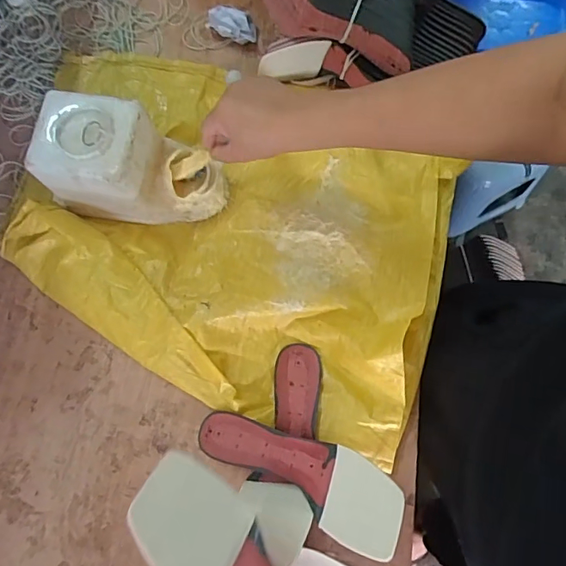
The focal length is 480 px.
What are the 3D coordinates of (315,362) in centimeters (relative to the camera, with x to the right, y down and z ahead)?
(3.9, 9.6, 58.4)

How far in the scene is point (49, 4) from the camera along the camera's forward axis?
725 mm

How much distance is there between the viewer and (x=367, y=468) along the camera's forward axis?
0.511m

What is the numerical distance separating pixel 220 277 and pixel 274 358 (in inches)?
4.66

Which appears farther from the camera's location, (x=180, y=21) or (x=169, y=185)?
(x=180, y=21)

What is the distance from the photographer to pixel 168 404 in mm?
586

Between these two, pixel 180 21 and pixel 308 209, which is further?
pixel 180 21

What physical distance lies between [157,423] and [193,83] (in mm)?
449

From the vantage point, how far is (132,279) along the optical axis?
1.942ft

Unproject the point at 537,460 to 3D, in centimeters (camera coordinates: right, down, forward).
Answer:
(18.7, 13.0, 35.5)

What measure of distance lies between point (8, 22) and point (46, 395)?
0.551 metres

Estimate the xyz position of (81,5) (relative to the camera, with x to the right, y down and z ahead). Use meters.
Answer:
(-0.301, -0.415, 0.722)

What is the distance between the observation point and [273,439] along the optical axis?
54.6cm

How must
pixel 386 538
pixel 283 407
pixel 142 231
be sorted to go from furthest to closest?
pixel 142 231 → pixel 283 407 → pixel 386 538

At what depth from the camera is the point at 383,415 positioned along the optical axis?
55.4 centimetres

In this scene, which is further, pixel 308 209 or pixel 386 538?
pixel 308 209

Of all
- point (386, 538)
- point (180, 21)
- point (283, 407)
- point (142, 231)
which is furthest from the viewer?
point (180, 21)

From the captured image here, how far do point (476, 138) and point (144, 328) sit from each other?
405 millimetres

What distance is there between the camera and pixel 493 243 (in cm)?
127.7

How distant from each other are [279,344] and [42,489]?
0.323 meters

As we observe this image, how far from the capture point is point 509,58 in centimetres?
34.5

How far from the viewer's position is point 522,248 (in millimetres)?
1370

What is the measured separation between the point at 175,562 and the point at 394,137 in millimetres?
384
